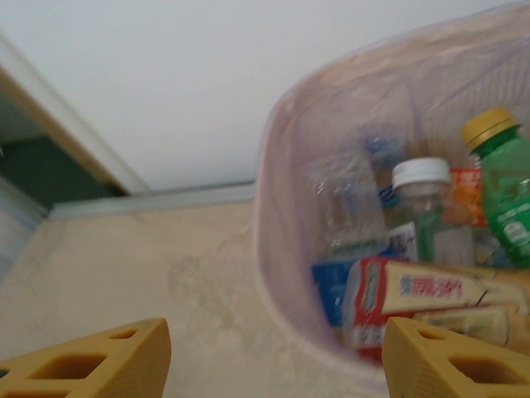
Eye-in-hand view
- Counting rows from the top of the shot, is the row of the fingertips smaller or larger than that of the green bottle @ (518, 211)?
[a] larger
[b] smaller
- a
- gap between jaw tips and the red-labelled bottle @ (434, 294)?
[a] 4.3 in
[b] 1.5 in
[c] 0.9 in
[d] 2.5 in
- a
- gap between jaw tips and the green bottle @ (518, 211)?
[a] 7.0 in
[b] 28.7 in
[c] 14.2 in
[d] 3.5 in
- a
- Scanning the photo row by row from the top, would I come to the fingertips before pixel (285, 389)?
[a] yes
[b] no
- a
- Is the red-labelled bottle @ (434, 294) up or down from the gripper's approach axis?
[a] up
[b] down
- b
